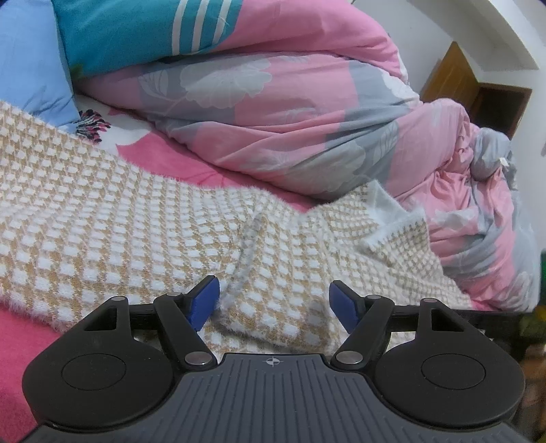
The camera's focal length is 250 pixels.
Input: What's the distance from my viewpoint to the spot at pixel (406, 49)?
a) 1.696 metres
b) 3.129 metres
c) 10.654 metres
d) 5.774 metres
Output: a)
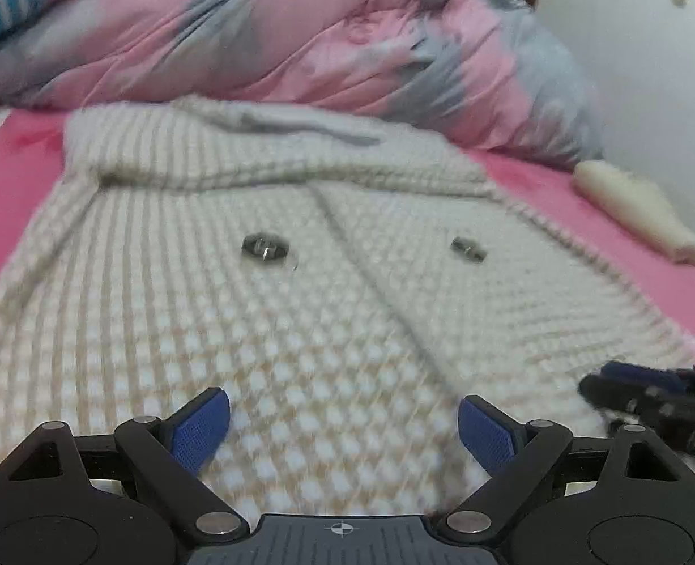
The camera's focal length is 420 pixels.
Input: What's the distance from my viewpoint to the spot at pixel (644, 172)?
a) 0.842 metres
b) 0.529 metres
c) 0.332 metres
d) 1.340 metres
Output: d)
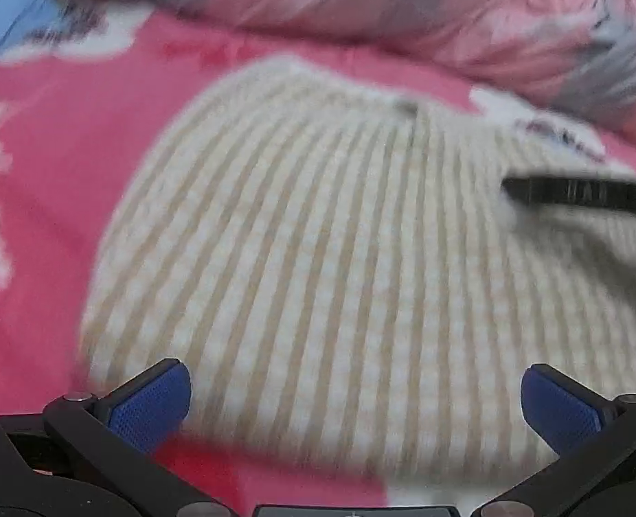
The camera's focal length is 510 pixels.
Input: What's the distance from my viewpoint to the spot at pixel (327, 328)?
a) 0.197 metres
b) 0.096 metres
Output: a)
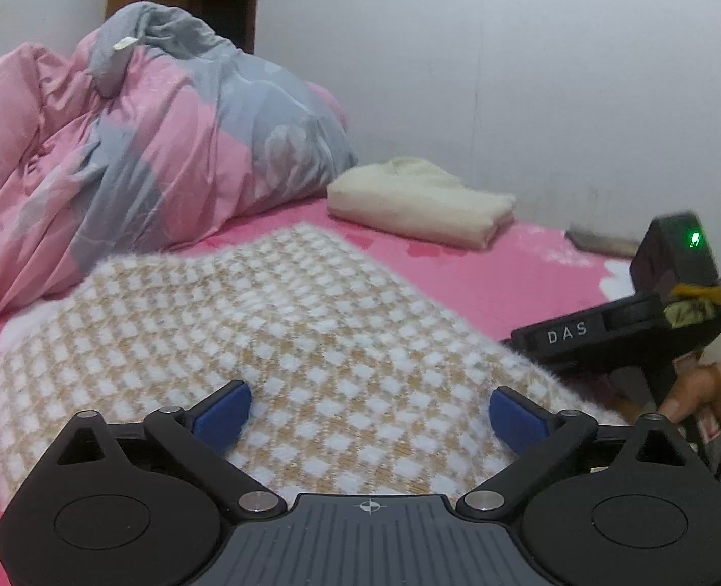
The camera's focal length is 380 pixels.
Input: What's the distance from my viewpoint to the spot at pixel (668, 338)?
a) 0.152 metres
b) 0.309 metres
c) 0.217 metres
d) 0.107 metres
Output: a)
